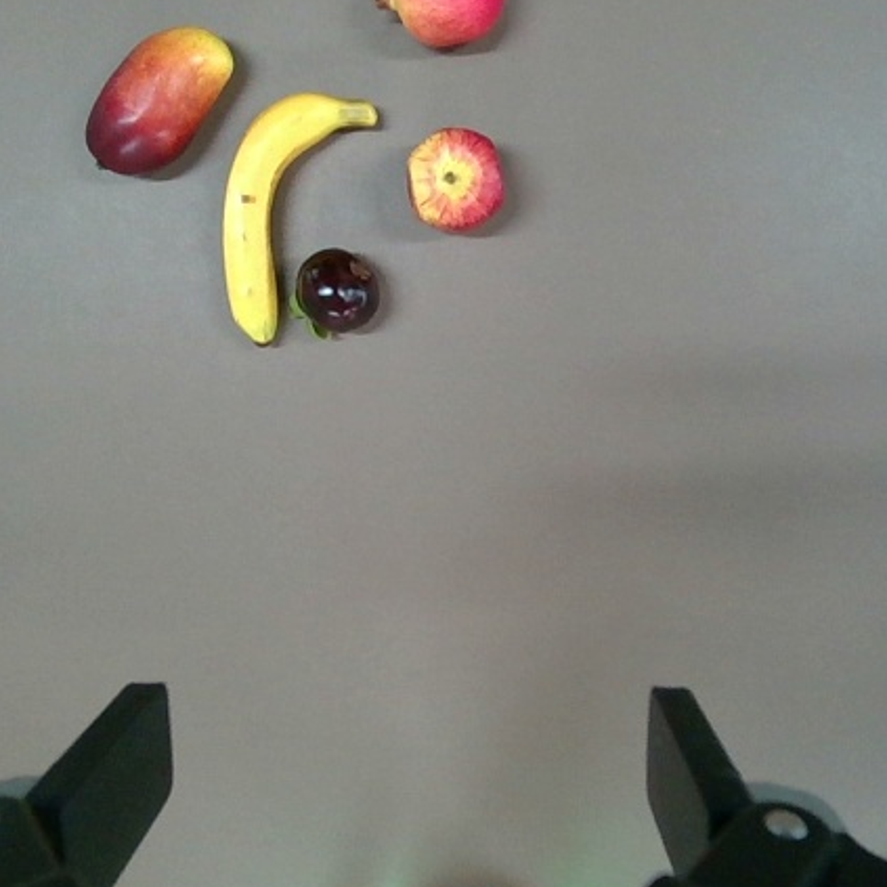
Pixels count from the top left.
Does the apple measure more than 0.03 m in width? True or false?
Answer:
true
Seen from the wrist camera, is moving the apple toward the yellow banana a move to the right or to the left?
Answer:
left
